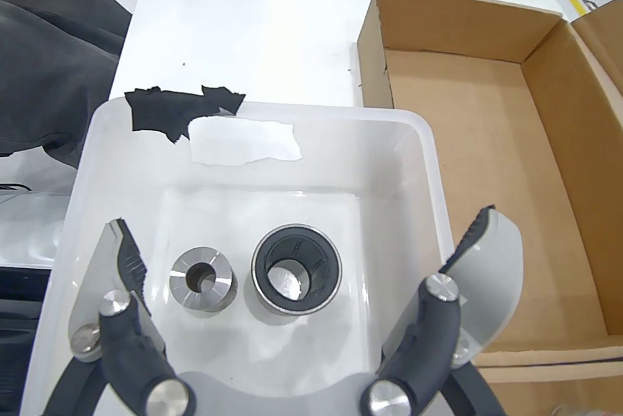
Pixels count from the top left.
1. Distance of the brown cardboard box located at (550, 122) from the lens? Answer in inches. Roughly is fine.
12 inches
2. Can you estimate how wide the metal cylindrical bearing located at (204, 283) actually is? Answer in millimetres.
41 millimetres
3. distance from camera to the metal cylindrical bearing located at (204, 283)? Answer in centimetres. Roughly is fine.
19 centimetres
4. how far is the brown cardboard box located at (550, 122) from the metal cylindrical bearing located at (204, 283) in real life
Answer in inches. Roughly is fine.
15 inches
